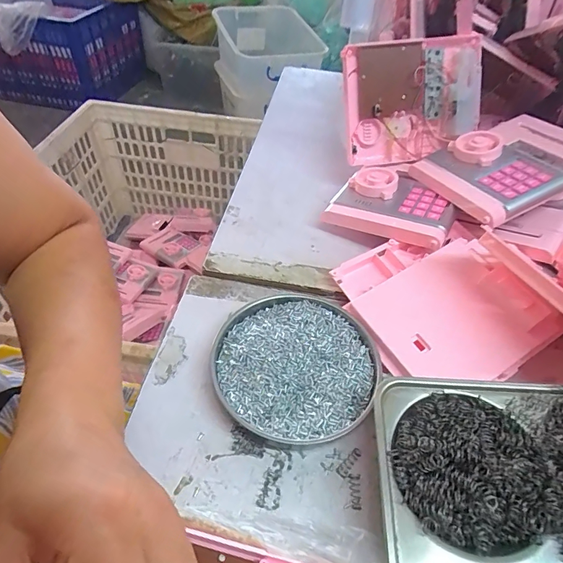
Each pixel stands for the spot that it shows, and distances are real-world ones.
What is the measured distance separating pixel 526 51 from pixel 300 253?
0.388 meters

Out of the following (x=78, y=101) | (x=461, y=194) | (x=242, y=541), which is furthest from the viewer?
(x=78, y=101)

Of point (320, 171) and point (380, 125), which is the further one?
point (320, 171)

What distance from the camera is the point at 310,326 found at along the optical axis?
0.362 meters

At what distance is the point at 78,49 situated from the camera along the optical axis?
1931 mm

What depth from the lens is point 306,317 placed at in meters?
0.368

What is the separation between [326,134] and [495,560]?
57.9 centimetres

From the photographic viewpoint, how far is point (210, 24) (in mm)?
2008

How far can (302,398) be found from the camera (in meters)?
0.326

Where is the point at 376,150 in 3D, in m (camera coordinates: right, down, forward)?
(0.117, -0.161, 0.500)

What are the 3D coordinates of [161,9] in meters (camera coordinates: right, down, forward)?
(-0.614, -1.395, 2.087)

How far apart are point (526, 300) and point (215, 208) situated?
1.204 meters

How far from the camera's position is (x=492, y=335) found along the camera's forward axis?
1.137 ft

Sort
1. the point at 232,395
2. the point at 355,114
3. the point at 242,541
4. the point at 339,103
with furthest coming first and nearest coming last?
the point at 339,103 → the point at 355,114 → the point at 232,395 → the point at 242,541

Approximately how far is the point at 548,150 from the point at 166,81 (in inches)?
84.60

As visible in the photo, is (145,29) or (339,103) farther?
(145,29)

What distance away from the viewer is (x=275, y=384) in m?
0.328

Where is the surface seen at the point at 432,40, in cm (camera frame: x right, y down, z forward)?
(17.0, -27.2, 46.0)

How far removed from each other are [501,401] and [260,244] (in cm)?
27.3

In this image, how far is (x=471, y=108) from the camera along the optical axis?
48.3 cm

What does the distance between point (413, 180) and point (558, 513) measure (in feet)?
1.131

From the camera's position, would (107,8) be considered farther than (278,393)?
Yes

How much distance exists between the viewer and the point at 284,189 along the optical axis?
0.543m
